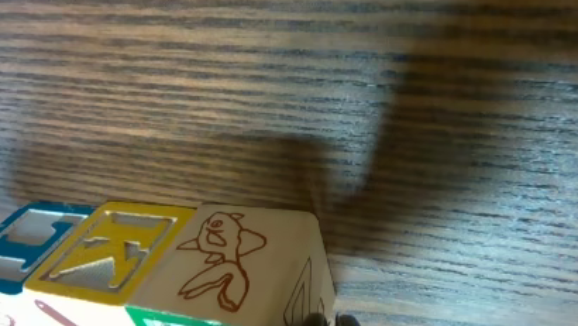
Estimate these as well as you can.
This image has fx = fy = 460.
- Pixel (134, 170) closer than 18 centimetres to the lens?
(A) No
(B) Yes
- B
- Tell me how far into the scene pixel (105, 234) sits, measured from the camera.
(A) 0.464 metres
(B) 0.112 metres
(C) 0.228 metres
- B
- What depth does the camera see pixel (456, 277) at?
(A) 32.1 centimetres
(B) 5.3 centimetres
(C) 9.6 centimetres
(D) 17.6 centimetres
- C
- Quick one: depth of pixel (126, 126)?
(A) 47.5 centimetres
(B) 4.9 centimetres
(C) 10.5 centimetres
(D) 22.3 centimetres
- C
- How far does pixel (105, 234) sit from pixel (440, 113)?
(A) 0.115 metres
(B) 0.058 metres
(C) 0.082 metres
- C
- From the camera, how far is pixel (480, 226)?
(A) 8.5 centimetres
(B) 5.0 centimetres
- A
